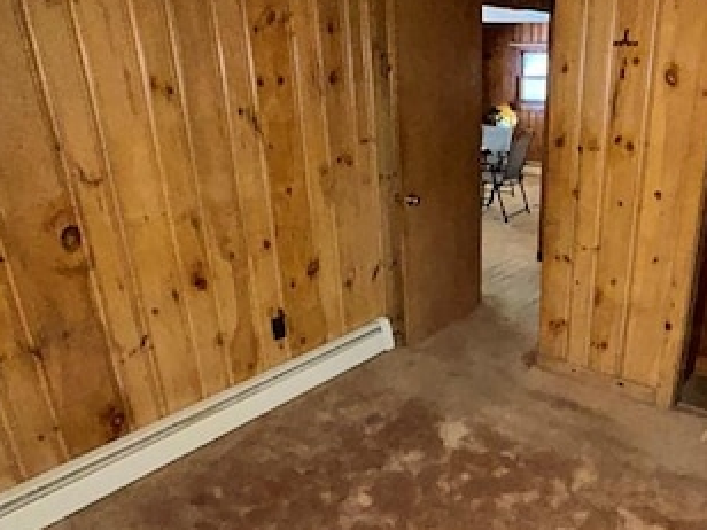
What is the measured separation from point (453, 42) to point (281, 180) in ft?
4.43

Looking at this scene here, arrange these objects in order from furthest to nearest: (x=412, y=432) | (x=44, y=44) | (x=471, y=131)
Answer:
(x=471, y=131)
(x=412, y=432)
(x=44, y=44)

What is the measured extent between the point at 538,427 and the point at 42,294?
80.5 inches

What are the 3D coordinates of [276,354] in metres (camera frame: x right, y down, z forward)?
(-0.34, 0.46, 3.08)

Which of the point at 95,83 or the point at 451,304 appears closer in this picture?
the point at 95,83

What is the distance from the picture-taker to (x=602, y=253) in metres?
2.75

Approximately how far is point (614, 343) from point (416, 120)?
1636mm

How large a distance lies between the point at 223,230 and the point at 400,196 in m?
1.06

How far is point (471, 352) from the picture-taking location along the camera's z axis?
11.3ft

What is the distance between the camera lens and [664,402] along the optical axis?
2.64 meters

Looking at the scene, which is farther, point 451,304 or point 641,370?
point 451,304

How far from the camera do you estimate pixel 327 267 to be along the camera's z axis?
3.20m

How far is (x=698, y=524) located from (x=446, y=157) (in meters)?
2.41

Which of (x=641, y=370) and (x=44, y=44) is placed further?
(x=641, y=370)

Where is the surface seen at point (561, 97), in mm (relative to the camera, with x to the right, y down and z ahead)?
(1020, -808, 2711)

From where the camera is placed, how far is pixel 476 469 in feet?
7.79

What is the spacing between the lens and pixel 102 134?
7.90ft

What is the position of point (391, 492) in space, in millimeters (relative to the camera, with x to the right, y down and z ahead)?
(174, 915, 2322)

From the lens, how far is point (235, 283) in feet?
9.36

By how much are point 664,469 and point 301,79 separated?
94.7 inches

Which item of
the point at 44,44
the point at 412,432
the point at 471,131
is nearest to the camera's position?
the point at 44,44

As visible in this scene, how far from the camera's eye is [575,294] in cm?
292

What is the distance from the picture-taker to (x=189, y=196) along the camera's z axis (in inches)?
104
